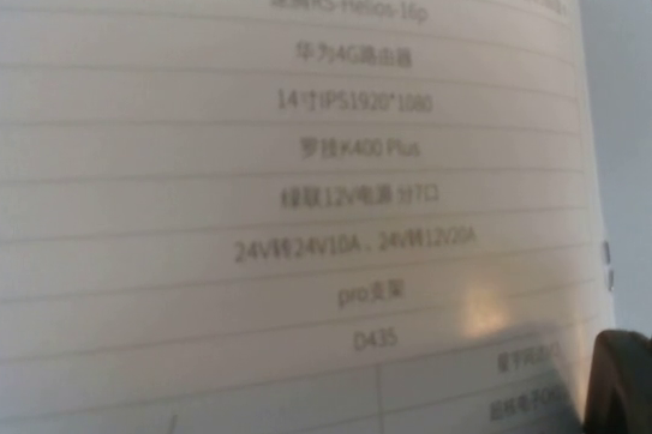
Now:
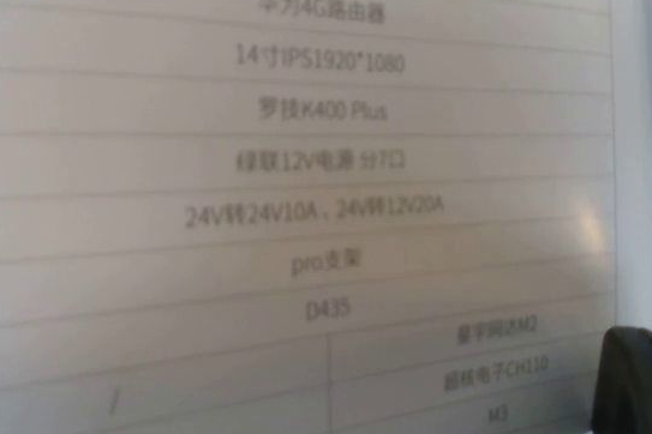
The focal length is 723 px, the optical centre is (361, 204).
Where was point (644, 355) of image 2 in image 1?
on the gripper
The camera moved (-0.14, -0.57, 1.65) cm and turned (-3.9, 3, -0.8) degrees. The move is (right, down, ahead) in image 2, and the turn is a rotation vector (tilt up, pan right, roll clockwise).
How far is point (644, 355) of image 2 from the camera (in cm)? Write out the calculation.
In image 1: it moves with the camera, so can't triangulate
Estimated depth ~ 10.0 cm
